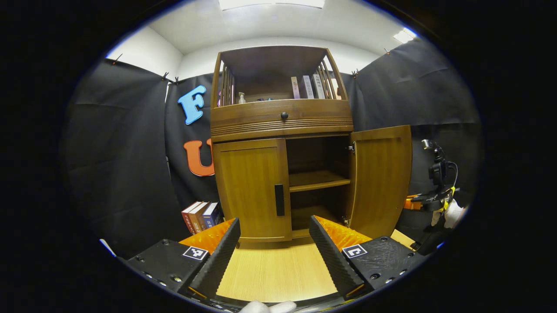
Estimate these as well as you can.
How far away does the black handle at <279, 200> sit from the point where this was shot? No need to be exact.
It's about 47 cm away.

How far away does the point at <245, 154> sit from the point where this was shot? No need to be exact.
It's about 46 cm away.

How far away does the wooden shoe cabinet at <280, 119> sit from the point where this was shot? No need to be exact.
It's about 46 cm away.

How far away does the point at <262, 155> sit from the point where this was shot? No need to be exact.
It's about 47 cm away.

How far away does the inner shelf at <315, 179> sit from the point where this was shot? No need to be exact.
It's about 58 cm away.

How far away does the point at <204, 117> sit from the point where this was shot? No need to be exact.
It's about 87 cm away.

